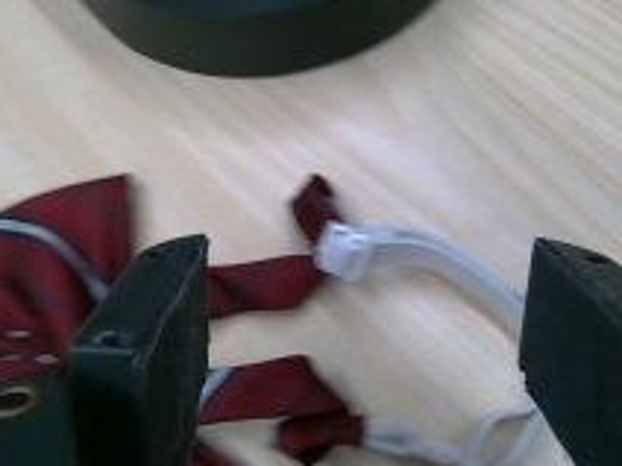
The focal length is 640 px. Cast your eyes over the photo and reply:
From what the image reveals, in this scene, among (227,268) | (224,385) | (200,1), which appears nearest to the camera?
(224,385)

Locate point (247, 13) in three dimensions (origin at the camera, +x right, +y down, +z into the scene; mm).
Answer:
(-18, -63, 181)

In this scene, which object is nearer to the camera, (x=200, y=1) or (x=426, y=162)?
(x=426, y=162)

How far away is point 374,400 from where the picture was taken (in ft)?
0.535

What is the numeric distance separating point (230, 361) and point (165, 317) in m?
0.097

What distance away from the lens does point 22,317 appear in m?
0.172

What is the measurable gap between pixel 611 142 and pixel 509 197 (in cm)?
3.6

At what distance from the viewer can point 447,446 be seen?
15.7cm

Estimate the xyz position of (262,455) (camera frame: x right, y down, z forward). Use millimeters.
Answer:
(-12, 56, 159)

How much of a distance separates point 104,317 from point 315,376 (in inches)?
3.45

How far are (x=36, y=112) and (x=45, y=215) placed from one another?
4.7 centimetres

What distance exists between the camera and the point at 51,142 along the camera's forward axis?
0.670 ft

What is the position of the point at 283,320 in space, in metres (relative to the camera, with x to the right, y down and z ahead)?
(-0.008, 0.024, 0.174)

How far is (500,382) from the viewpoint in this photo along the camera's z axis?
16.2 cm

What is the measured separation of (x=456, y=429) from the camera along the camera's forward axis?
0.158 m

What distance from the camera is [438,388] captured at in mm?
163

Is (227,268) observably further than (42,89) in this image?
No

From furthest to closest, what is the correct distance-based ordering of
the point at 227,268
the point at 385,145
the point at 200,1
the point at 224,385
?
the point at 200,1
the point at 385,145
the point at 227,268
the point at 224,385

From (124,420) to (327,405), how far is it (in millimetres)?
89

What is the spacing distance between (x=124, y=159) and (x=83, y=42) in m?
0.052

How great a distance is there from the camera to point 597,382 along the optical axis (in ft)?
0.267

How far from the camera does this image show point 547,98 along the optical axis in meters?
0.196

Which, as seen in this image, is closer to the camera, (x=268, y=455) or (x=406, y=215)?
(x=268, y=455)
